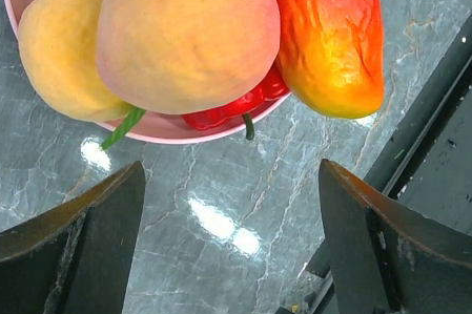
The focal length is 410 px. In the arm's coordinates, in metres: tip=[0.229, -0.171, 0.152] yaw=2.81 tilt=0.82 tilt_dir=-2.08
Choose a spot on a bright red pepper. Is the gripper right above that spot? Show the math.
Bright red pepper: at (272, 87)
Spot straight below the gripper: (197, 136)
Gap right in the picture: about 0.037 m
Gap up in the picture: about 0.031 m
Picture right, in the arm's axes = (cos(yaw), sin(yaw)) = (cos(2.81), sin(2.81)) = (-0.946, 0.326)
Picture up, in the arm's axes = (-sin(yaw), cos(yaw)) = (-0.326, -0.946)
Move = gap right * picture right + gap up * picture up = 0.037 * (-0.946, 0.326) + 0.031 * (-0.326, -0.946) = (-0.045, -0.017) m
New position = tip + move = (0.229, -0.171) + (-0.045, -0.017) = (0.184, -0.188) m
Distance to move = sqrt((-0.045)^2 + (-0.017)^2) = 0.048 m
Lined up (within 0.02 m)? 0.048 >= 0.02, so no
